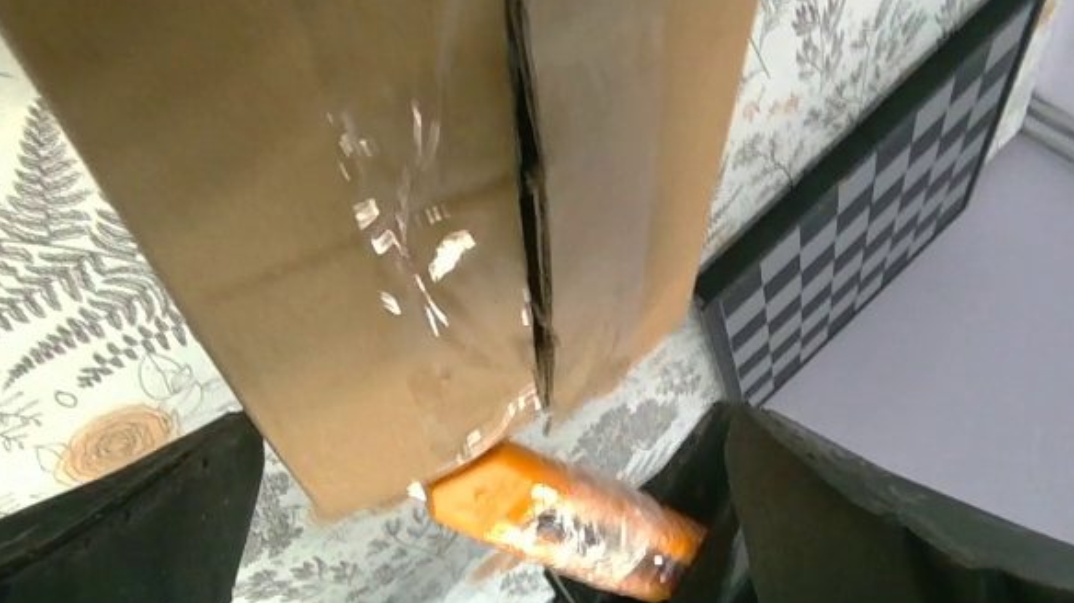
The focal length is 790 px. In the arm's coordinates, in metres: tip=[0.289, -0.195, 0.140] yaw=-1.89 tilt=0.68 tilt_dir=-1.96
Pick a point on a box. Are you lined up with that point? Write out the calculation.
Box: pixel (289, 56)
Going straight down, the gripper lands at: (501, 411)
Error right in the picture ≈ -0.020 m
Error up in the picture ≈ 0.083 m
Picture right, in the arm's axes = (cos(yaw), sin(yaw)) = (cos(-1.89), sin(-1.89)) = (-0.314, -0.949)
Picture up, in the arm's axes = (-sin(yaw), cos(yaw)) = (0.949, -0.314)
Move = error right * picture right + error up * picture up = -0.020 * (-0.314, -0.949) + 0.083 * (0.949, -0.314) = (0.085, -0.007) m
New position = tip + move = (0.289, -0.195) + (0.085, -0.007) = (0.374, -0.202) m
Distance to move = sqrt(0.085^2 + (-0.007)^2) = 0.085 m
Lined up (within 0.02 m)? 0.085 >= 0.02, so no
